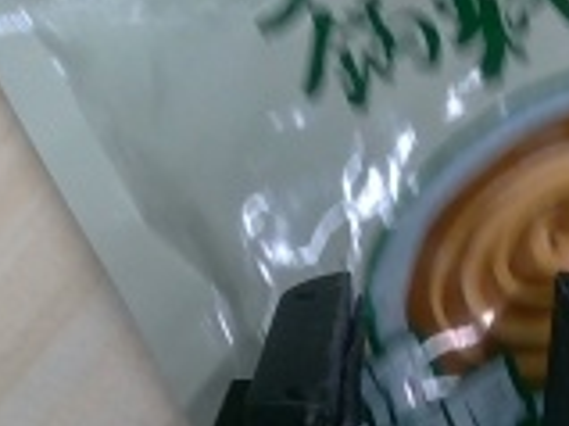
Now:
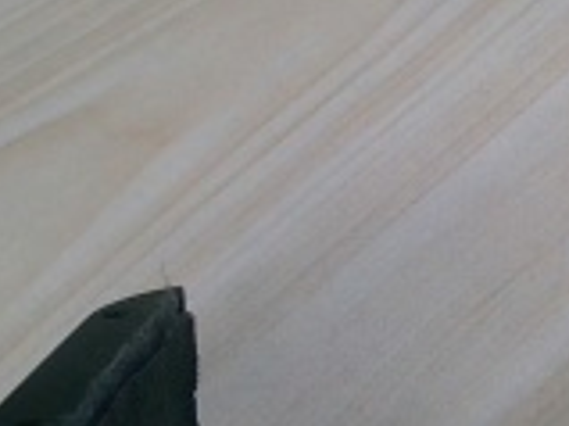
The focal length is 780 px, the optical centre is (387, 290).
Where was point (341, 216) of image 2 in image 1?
[13, 316]
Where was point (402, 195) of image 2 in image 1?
[86, 274]
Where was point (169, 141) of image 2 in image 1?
out of view
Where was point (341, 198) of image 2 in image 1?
[11, 292]
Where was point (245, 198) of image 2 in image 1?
out of view
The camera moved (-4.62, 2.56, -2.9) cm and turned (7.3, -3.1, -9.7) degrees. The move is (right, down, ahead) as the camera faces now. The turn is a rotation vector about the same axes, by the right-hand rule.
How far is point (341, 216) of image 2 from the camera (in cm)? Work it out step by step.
In image 1: (13, 316)
Lens distortion: small
Corrected for the turn = (13, 316) rotated by (-7.3, 3.1, 9.7) degrees = (54, 355)
Parallax in x = 54 − 341 = -287 px
Pixels from centre = 54 − 387 = -333 px
Depth = (focal length × move right − pixels from centre × move ahead) ÷ parallax = (780 × (-4.62) − (-333) × (-2.9)) ÷ (-287) = (-3603.6 − 965.7) ÷ (-287) = -4569.3 ÷ (-287) = 15.9 cm
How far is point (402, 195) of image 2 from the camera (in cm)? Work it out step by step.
In image 1: (86, 274)
Lens distortion: small
Corrected for the turn = (86, 274) rotated by (-7.3, 3.1, 9.7) degrees = (132, 326)
Parallax in x = 132 − 402 = -270 px
Pixels from centre = 132 − 387 = -255 px
Depth = (focal length × move right − pixels from centre × move ahead) ÷ parallax = (780 × (-4.62) − (-255) × (-2.9)) ÷ (-270) = (-3603.6 − 739.5) ÷ (-270) = -4343.1 ÷ (-270) = 16.1 cm
